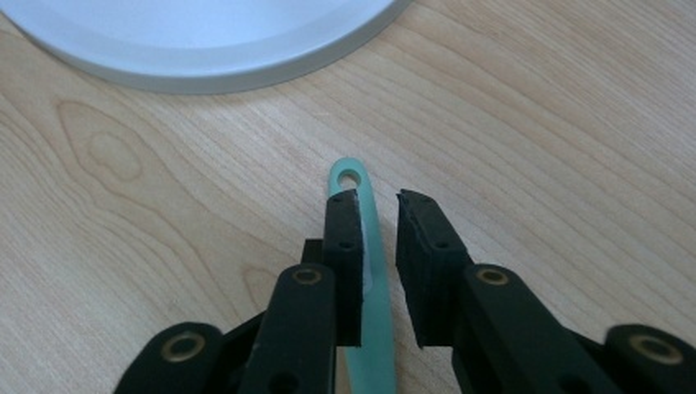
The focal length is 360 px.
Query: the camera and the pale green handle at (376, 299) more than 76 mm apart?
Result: Yes.
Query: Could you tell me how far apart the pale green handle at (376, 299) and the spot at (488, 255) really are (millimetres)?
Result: 51
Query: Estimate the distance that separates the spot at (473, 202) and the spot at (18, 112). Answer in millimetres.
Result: 174
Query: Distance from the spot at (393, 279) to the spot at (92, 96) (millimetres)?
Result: 132
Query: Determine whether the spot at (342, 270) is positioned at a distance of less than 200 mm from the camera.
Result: Yes.
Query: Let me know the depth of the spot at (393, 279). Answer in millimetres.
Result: 103
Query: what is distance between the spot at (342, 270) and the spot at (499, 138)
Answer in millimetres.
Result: 93
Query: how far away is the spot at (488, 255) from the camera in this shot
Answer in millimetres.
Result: 126
